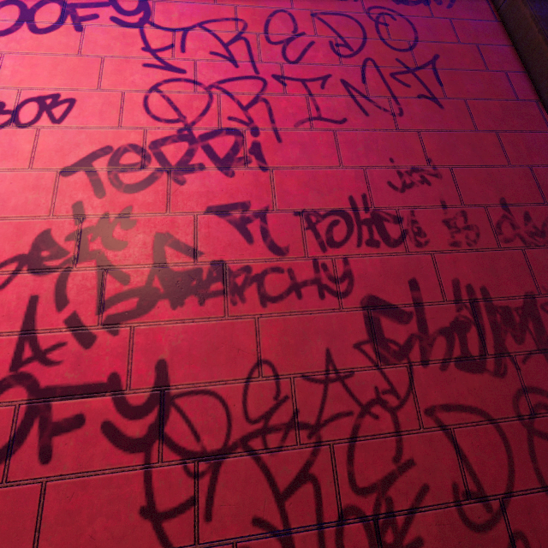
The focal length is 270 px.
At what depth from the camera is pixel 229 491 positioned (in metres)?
1.93

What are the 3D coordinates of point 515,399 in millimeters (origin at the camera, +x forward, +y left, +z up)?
(2320, -2048, -1062)

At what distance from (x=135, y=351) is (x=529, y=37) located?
236 inches

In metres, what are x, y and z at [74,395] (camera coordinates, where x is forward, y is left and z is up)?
(2.02, 1.47, -0.89)

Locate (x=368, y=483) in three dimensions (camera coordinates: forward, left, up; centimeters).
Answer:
(203, -70, -155)

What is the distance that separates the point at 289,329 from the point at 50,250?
2.14m

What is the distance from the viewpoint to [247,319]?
231cm

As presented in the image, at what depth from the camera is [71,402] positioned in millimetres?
2004

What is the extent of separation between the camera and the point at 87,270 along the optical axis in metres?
2.31

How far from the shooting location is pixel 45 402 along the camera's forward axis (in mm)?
1987

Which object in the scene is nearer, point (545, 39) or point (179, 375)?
point (179, 375)

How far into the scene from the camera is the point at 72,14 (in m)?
3.20

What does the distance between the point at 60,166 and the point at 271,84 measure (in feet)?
7.80

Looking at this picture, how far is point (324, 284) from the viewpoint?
2.47 meters

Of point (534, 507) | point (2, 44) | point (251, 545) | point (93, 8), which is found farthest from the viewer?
point (93, 8)

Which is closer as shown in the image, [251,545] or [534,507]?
[251,545]

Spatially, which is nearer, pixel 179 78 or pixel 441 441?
pixel 441 441

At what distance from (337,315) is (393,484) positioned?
1.30m

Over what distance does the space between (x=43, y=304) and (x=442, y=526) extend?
11.4ft

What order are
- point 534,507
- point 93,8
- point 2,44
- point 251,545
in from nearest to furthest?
point 251,545 < point 534,507 < point 2,44 < point 93,8

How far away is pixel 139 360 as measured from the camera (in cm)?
213

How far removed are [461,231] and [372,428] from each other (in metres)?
2.10

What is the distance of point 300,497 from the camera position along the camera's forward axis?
6.43 ft
